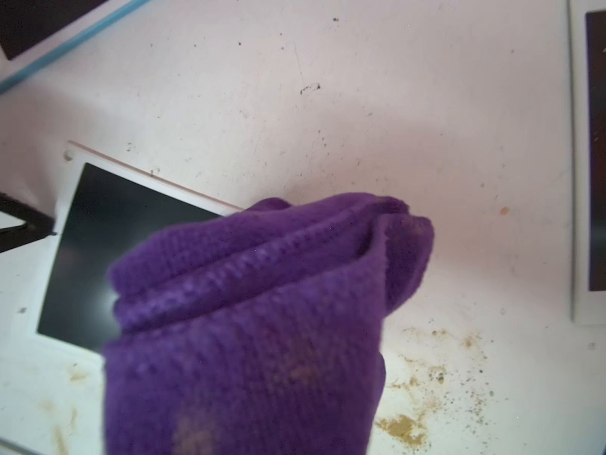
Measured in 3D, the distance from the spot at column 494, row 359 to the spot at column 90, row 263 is 349 millimeters.
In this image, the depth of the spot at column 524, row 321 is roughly 237 millimeters.
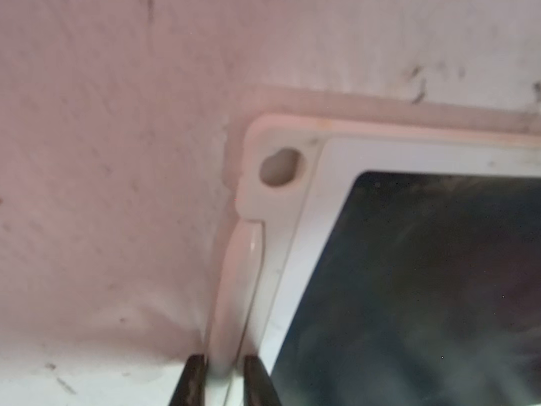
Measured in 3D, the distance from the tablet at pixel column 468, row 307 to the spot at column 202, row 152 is 96 millimeters.
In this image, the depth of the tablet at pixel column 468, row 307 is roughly 113 millimeters.
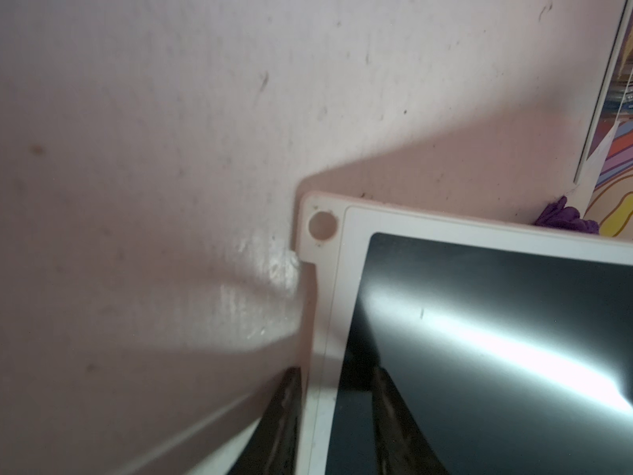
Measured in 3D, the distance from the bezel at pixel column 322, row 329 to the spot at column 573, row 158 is 361 millimeters.
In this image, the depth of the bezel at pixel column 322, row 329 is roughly 83 millimeters.
